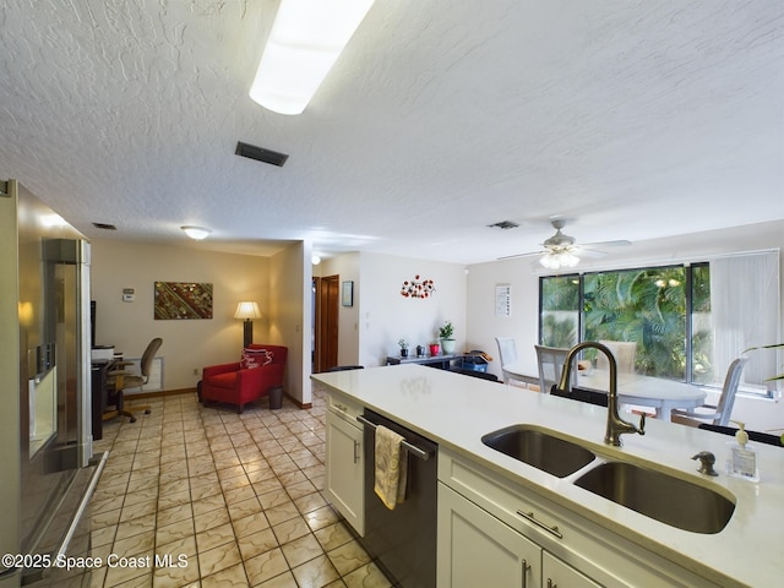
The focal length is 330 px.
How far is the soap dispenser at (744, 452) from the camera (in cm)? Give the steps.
Opposite edges: (739, 423), (744, 479)
Actual size ≈ 17.5 cm
Size in the image = √((744 - 739)² + (479 - 423)²) = 56 px
Distance from the camera = focal length × actual size / size in the image = 330 × 17.5 / 56 = 103.1 cm
